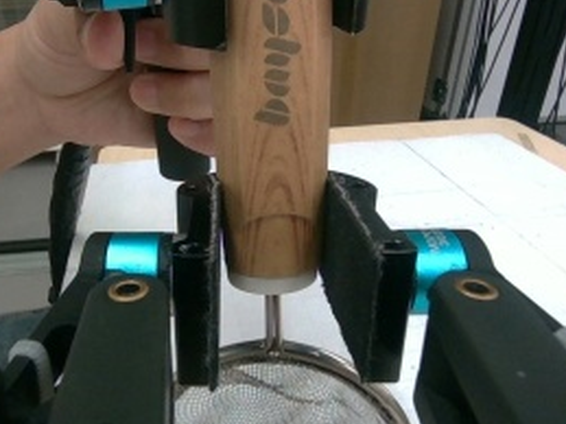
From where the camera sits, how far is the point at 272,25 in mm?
84

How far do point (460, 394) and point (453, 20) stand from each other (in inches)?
91.25

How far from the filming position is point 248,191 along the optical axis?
9.8 cm

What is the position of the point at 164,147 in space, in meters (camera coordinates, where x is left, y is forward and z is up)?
(0.053, 0.207, 0.029)

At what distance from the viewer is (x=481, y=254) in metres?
0.088

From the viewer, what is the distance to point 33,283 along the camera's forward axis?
4.711 ft

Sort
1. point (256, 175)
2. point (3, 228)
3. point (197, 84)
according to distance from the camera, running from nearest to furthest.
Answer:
1. point (256, 175)
2. point (197, 84)
3. point (3, 228)

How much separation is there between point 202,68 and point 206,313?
11.7 cm

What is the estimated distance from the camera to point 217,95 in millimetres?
94

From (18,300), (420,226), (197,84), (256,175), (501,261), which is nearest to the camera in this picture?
(256,175)

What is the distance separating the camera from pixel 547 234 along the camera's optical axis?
435 millimetres

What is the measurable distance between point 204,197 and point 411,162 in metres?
0.501

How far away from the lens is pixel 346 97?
193.6cm

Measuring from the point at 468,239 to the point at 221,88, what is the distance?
0.054 meters

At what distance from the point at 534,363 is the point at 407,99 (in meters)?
2.150

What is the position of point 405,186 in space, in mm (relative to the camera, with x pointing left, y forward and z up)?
(-124, 509, 26)

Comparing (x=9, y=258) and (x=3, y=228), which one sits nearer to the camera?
(x=9, y=258)

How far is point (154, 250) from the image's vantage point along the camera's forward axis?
8.4 centimetres

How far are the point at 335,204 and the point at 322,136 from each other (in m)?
0.014

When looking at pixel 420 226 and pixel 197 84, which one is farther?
pixel 420 226

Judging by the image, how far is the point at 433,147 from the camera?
0.609m

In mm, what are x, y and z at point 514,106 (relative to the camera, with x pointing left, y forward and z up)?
(-661, 1453, 308)

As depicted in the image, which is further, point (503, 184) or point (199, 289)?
point (503, 184)
